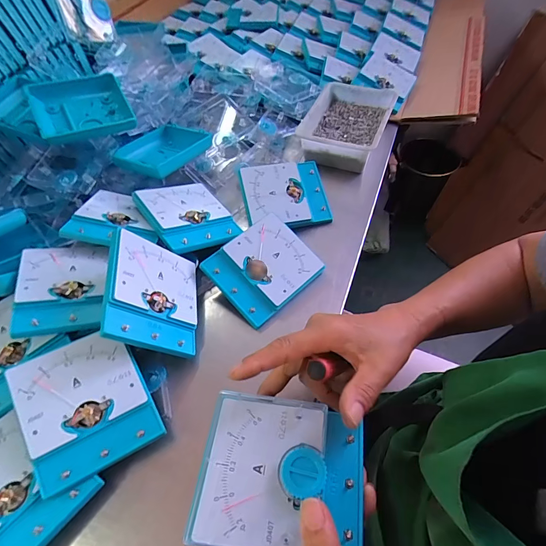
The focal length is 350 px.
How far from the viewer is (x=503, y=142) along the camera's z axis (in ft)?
3.95

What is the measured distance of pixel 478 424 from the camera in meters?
0.22

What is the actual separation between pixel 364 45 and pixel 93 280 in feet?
2.28

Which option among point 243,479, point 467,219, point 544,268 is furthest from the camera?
point 467,219

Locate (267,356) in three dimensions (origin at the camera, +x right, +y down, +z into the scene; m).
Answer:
(-0.004, 0.061, 0.250)

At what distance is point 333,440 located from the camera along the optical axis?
0.848ft

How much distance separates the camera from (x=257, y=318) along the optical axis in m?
0.38

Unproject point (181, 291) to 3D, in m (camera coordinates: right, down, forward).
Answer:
(-0.097, 0.021, 0.374)

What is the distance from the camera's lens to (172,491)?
0.978ft

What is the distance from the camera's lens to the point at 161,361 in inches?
14.25

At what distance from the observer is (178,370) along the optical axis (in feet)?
1.19

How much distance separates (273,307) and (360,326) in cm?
13.4

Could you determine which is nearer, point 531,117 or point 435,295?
point 435,295

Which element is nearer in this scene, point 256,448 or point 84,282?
point 256,448

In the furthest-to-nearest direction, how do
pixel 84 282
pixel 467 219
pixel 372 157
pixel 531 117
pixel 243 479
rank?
pixel 467 219 → pixel 531 117 → pixel 372 157 → pixel 84 282 → pixel 243 479

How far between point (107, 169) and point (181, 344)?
0.32 metres

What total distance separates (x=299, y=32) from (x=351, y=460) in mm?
832

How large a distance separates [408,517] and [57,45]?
813 mm

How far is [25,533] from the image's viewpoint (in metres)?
0.26

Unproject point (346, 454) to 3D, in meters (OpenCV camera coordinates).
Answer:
(0.055, 0.137, 0.253)

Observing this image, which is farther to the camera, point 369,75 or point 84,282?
point 369,75

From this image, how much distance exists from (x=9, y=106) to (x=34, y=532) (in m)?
0.50

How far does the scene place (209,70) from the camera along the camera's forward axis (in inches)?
26.34
